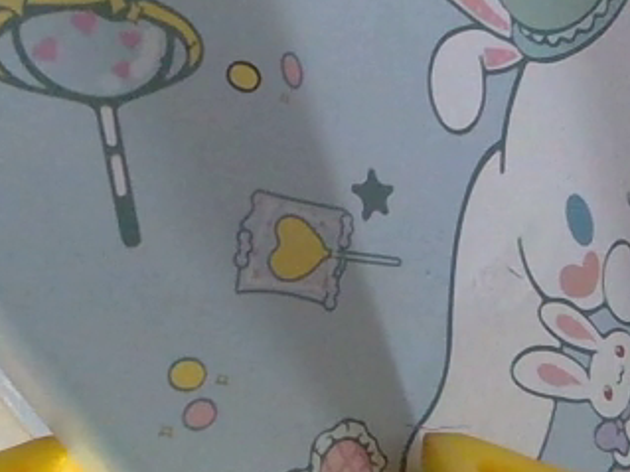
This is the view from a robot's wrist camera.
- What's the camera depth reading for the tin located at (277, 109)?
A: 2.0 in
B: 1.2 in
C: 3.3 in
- C
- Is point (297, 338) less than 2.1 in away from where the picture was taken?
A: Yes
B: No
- B
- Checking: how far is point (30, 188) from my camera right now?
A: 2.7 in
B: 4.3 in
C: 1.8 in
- A
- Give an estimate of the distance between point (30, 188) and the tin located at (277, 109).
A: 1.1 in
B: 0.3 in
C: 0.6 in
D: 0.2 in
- A
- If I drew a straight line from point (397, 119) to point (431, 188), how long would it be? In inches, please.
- 0.4 in
